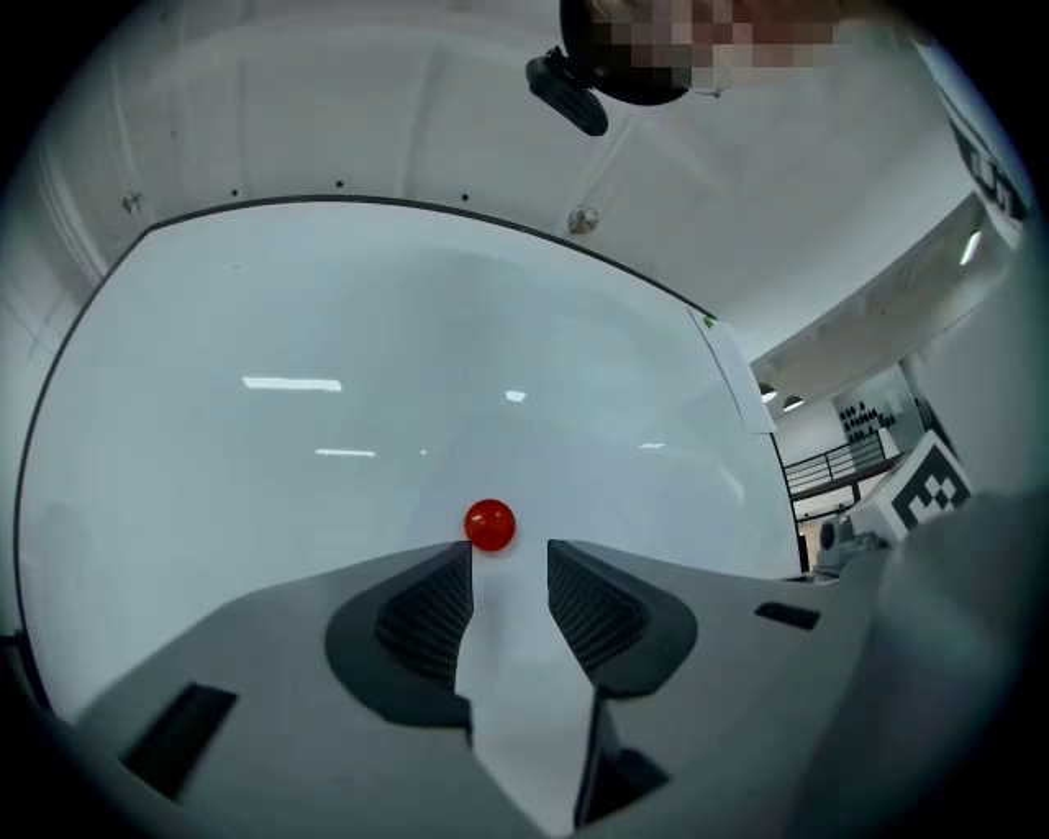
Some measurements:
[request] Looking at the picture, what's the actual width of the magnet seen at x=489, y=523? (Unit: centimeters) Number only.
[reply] 3.0
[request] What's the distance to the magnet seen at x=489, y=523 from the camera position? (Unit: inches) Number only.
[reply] 5.4
